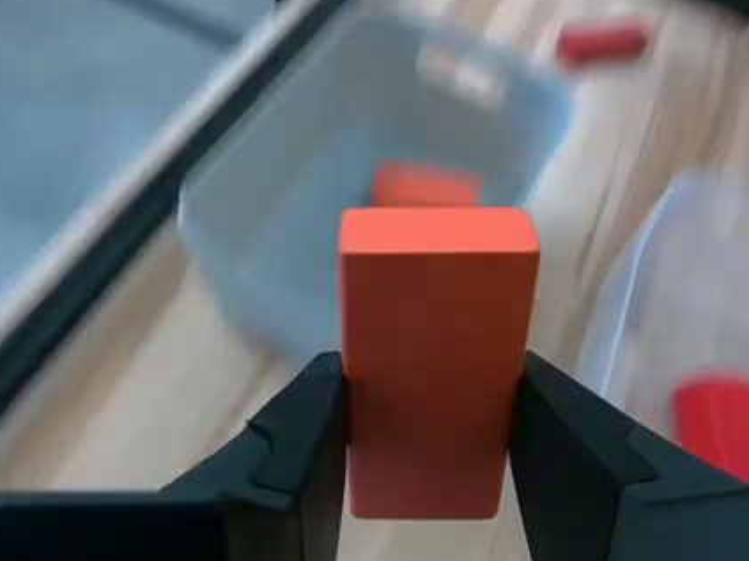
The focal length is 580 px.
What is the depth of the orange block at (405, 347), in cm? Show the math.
True size: about 2.9 cm
Endpoints: (341, 345), (524, 351)
Size in the image = sqrt((524 - 341)^2 + (351 - 345)^2) = 183 px
Distance from the camera = focal length * true size / size in the image = 580 * 2.9 / 183 = 9.2 cm
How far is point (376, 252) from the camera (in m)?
0.083
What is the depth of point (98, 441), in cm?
26.8
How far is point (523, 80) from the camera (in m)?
0.327
